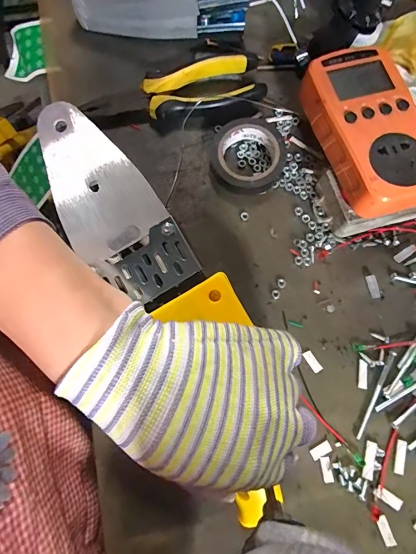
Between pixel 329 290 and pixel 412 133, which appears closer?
pixel 412 133

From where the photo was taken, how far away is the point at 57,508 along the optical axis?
0.22 m

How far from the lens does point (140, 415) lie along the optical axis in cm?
17.9

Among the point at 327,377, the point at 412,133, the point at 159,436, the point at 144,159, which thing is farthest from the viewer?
the point at 144,159

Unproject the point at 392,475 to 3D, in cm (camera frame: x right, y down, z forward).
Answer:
(13.4, 14.4, 26.6)

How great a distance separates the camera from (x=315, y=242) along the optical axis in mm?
297

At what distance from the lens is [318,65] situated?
26.1 centimetres

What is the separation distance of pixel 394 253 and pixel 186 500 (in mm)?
251

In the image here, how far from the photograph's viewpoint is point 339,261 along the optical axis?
0.30m

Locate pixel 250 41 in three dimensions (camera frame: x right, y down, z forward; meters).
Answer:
(0.041, -0.228, 0.332)

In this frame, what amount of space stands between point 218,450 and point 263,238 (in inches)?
6.85

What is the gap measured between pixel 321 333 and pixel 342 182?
11.9 cm

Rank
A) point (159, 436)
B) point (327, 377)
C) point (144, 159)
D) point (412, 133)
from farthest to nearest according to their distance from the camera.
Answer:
point (144, 159)
point (327, 377)
point (412, 133)
point (159, 436)

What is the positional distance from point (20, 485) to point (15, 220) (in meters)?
0.14

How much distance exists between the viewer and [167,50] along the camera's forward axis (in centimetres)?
32.2

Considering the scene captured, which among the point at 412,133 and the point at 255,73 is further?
the point at 255,73

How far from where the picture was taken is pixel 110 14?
0.31 m

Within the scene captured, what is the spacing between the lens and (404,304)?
0.963ft

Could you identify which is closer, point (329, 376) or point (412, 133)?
point (412, 133)

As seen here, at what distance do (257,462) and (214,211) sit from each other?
0.636 feet

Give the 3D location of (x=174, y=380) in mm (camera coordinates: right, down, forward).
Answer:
(-17, 53, 185)

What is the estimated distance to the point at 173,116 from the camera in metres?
0.31

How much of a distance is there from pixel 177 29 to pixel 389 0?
0.659 ft
